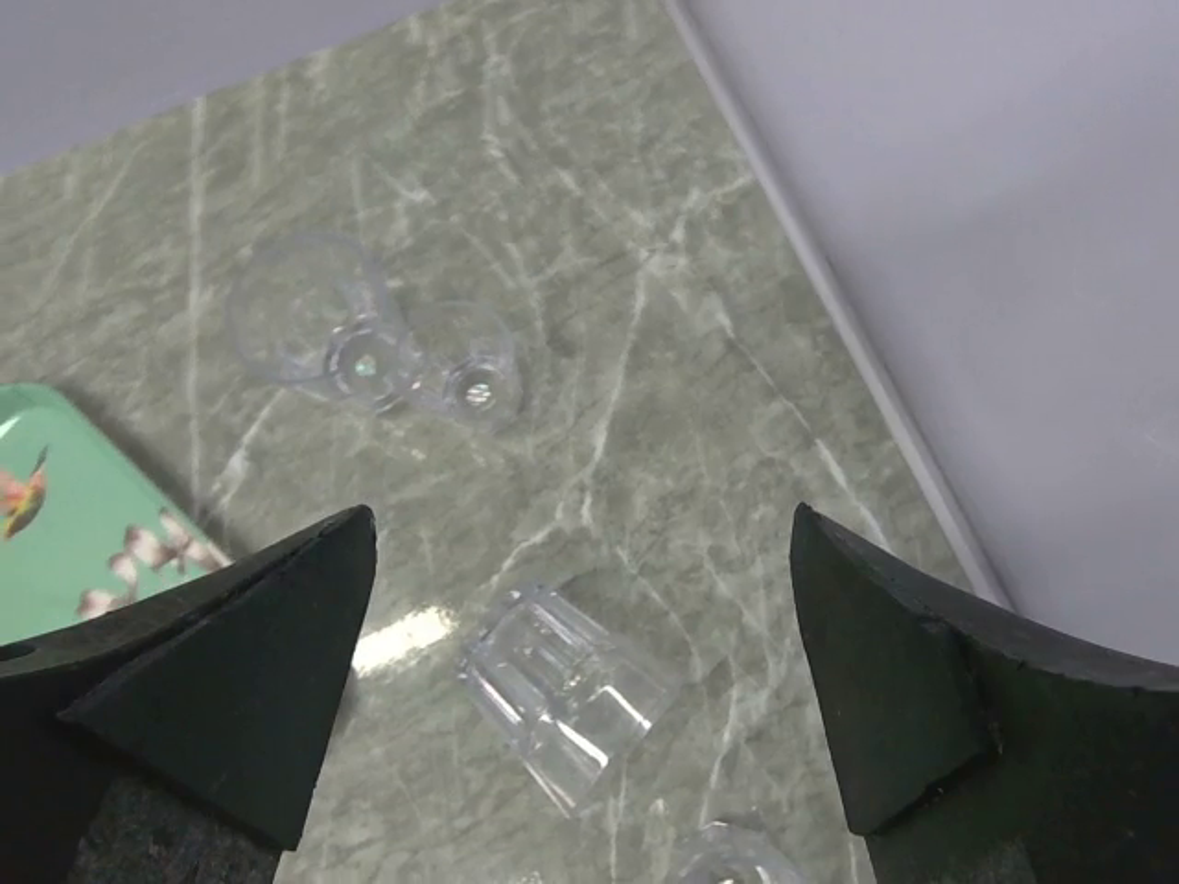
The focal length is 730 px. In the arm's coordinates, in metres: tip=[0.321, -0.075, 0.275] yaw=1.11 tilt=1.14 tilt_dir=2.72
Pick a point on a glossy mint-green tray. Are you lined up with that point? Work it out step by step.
Glossy mint-green tray: at (96, 542)
Where the gripper would land if lowered vertically: (637, 594)
Gap right in the picture ≈ -0.321 m
Gap up in the picture ≈ 0.028 m
Picture right, in the arm's axes = (cos(yaw), sin(yaw)) = (cos(1.11), sin(1.11)) = (0.445, 0.896)
Picture up, in the arm's axes = (-sin(yaw), cos(yaw)) = (-0.896, 0.445)
Move = gap right × picture right + gap up × picture up = -0.321 × (0.445, 0.896) + 0.028 × (-0.896, 0.445) = (-0.168, -0.275) m
Target = tip + move = (0.321, -0.075) + (-0.168, -0.275) = (0.153, -0.350) m
Length of the move = √((-0.168)² + (-0.275)²) = 0.322 m
Lined up (within 0.02 m)? 0.322 ≥ 0.02, so no
